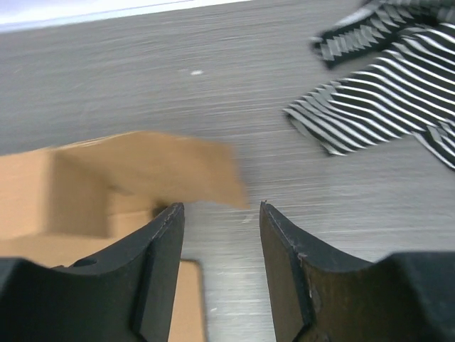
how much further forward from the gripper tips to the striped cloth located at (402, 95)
Roughly 193 millimeters ahead of the tips.
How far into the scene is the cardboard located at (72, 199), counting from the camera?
Estimated at 196 millimeters.
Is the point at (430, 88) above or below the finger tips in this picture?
In the picture, the point at (430, 88) is above the finger tips.
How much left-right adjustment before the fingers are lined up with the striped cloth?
Should be 208 millimeters right.
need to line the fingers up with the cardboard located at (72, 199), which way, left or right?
Pretty sure it's left.
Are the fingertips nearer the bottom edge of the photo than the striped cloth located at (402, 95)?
Yes.
